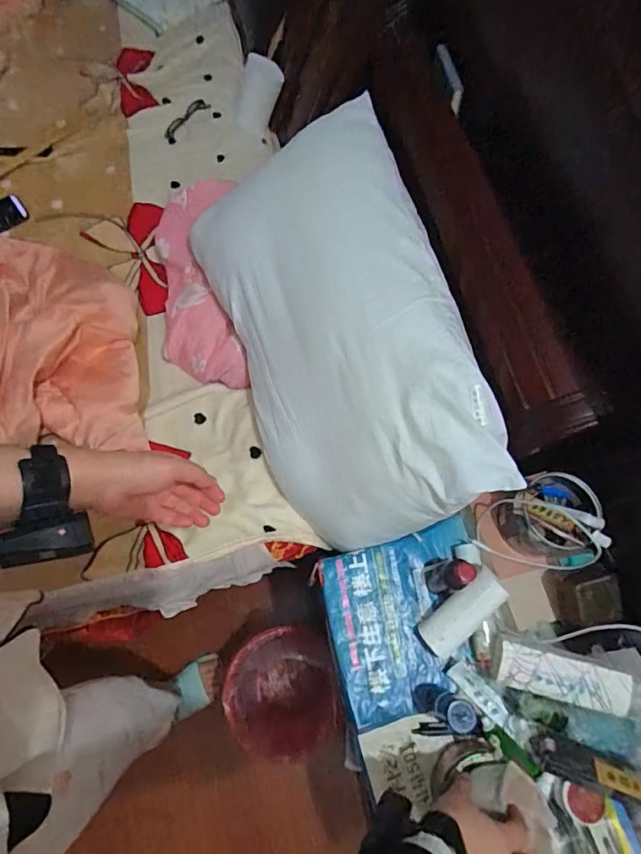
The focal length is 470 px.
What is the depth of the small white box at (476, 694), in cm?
62.6
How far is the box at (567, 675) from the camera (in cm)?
58.4
